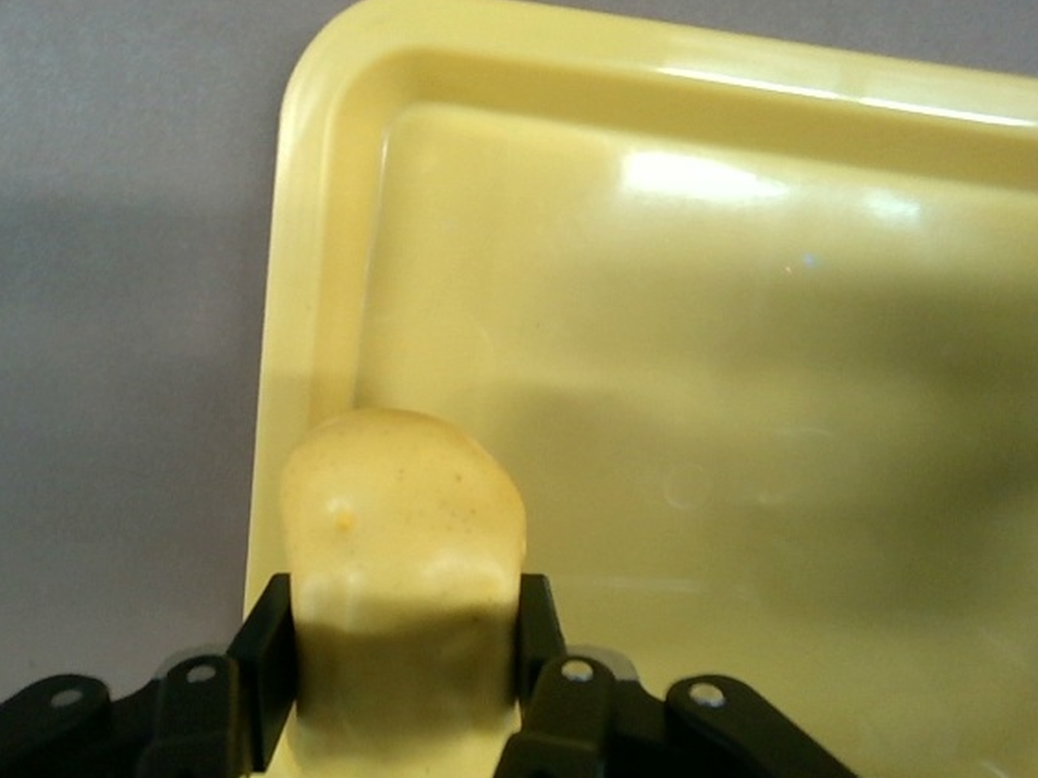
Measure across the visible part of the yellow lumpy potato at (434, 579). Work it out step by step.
Physical span ≈ 4.5 cm
Opposite edges: (291, 591), (522, 572)
Span in the image = sqrt((522 - 291)^2 + (591 - 572)^2) = 232 px
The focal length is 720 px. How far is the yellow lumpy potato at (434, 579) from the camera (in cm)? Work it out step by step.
Distance = focal length * physical span / span in the image = 720 * 4.5 / 232 = 14.0 cm
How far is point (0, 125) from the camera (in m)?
0.224
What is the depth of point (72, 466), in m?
0.248
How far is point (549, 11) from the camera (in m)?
0.190
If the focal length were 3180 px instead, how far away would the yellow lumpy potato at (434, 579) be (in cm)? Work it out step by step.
Distance = focal length * physical span / span in the image = 3180 * 4.5 / 232 = 61.7 cm
